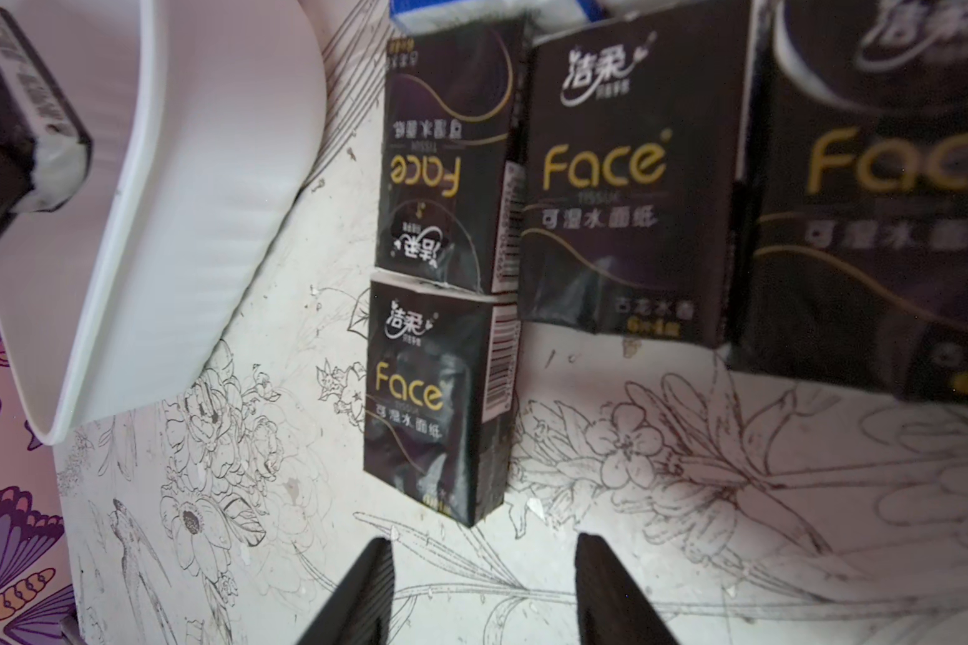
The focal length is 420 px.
> How wide is the black Face packet at pixel (642, 87), so I know how far to open the claw? Reply in plain English.
The estimated width of the black Face packet at pixel (642, 87) is 45 mm.
> Could you estimate how far the black Face packet at pixel (642, 87) is from the camera? Reply in plain English.
Along the camera's viewing axis, the black Face packet at pixel (642, 87) is 84 mm out.
